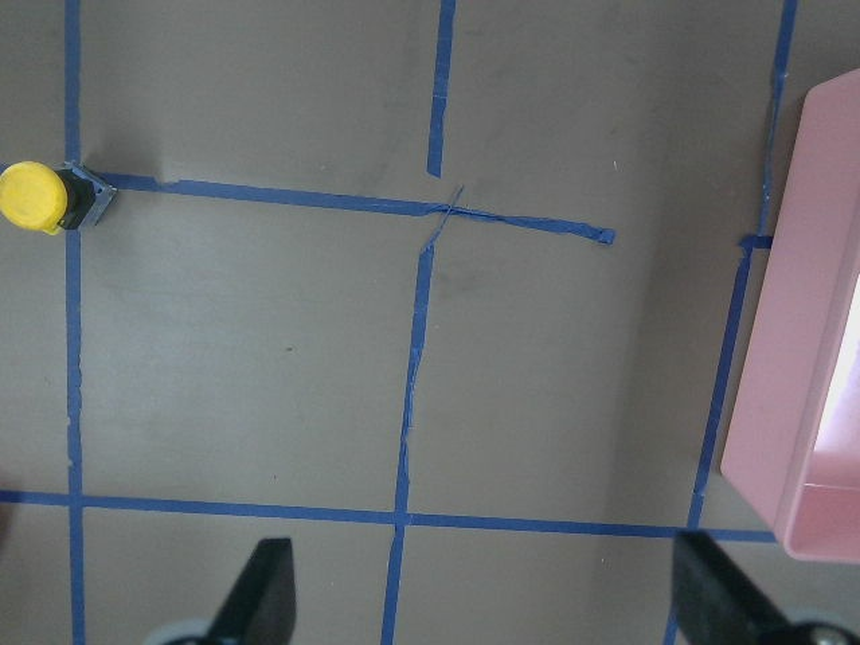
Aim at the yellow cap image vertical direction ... up
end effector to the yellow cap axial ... 0.201 meters
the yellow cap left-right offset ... left by 0.239 meters
